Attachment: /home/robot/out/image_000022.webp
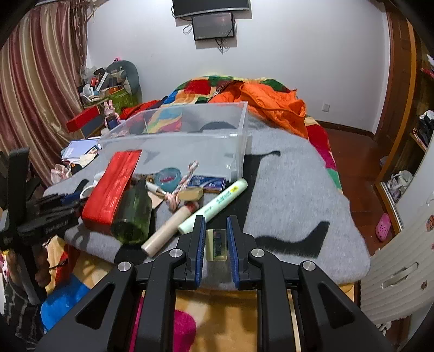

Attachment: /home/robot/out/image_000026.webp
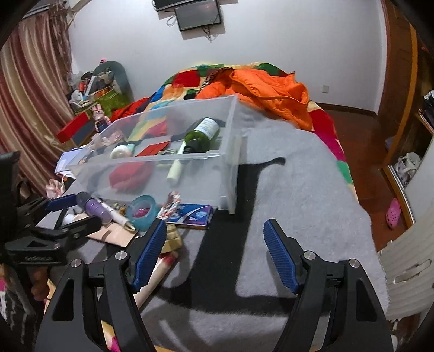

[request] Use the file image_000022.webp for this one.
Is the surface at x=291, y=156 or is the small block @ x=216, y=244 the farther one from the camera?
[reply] the surface at x=291, y=156
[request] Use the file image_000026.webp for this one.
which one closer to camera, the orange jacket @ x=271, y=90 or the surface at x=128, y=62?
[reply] the orange jacket @ x=271, y=90
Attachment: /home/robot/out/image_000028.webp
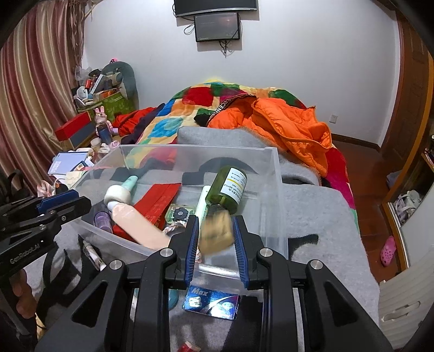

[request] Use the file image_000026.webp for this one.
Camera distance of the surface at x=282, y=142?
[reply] 24.3cm
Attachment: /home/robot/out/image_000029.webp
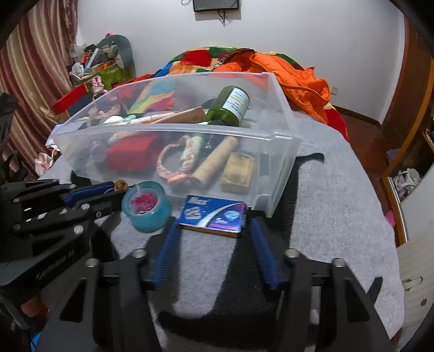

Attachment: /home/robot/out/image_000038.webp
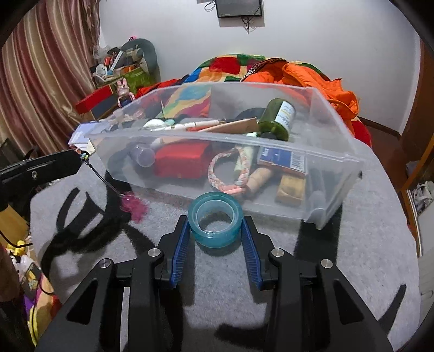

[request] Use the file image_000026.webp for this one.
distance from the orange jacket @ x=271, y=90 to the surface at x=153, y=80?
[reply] 165.6cm
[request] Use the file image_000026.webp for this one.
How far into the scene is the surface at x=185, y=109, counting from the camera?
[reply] 26.3cm
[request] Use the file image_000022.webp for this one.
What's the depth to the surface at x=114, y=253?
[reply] 14.8cm
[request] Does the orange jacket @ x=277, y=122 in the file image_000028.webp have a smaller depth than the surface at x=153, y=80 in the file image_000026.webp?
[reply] yes
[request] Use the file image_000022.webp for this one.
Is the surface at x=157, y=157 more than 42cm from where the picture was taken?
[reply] no
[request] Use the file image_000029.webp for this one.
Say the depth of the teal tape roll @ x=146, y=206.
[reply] 12.3cm
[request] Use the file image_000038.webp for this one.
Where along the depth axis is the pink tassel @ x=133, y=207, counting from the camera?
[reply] 15.8cm
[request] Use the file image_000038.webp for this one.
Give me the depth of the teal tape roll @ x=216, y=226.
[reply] 12.8cm
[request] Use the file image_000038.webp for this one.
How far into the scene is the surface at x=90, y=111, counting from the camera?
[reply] 85.0cm
